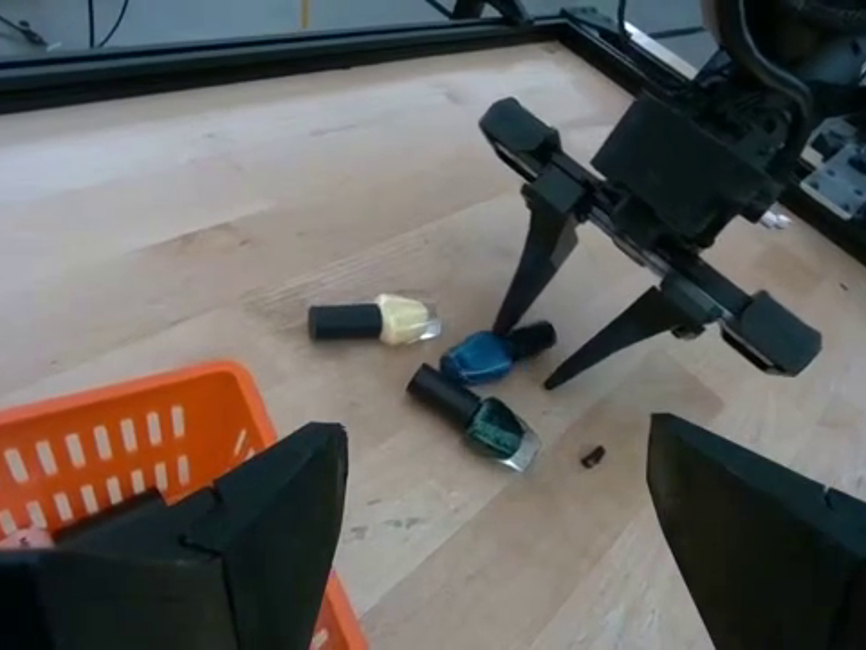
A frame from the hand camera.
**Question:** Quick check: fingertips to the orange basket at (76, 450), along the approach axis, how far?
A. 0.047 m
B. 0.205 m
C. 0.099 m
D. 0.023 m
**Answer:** A

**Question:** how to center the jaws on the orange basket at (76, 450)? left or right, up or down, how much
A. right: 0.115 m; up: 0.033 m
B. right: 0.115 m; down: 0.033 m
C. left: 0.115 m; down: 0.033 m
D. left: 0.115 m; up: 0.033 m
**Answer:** C

